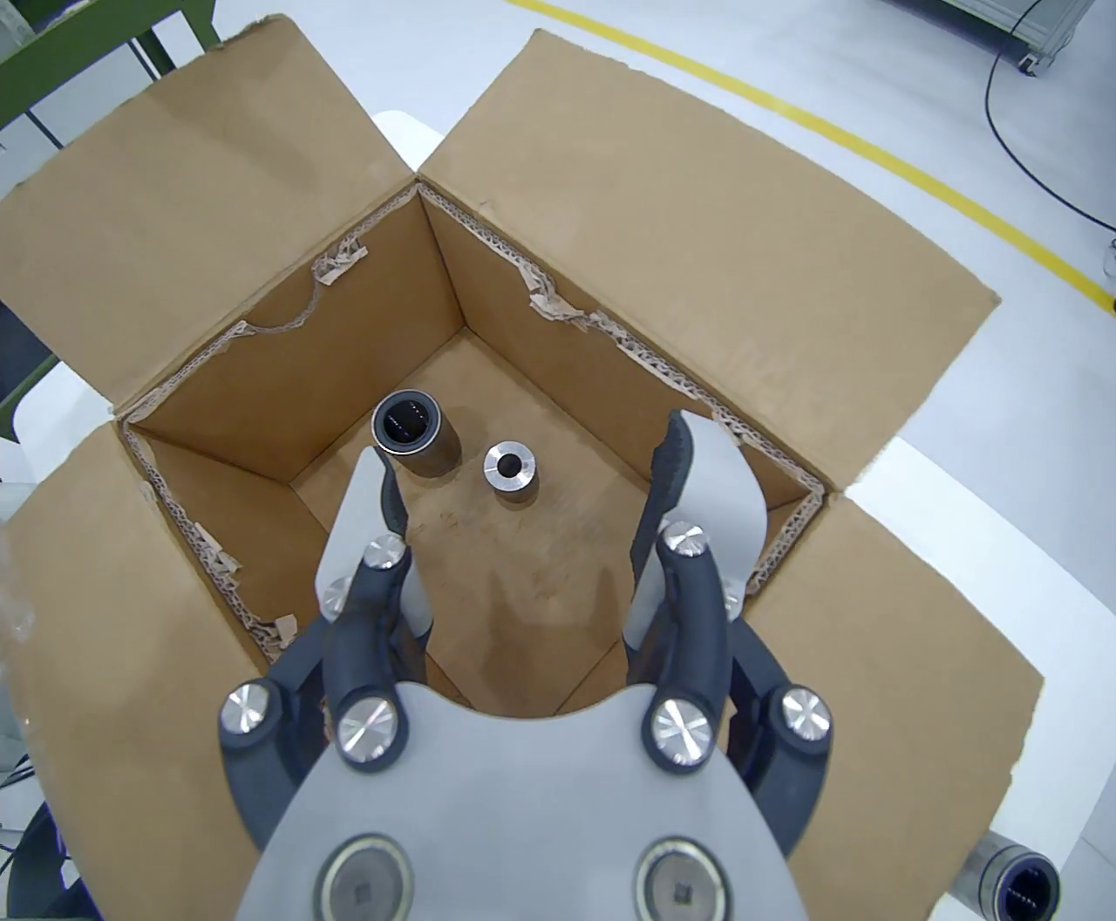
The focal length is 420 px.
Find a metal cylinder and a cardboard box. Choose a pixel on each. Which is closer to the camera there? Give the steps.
Metal cylinder: pixel (404, 430), depth ≈ 32.4 cm
Cardboard box: pixel (602, 254), depth ≈ 22.0 cm
Compare the depths: 22.0 < 32.4
Closer: cardboard box
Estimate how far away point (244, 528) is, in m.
0.241
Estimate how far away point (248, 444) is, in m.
0.298
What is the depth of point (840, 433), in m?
0.183
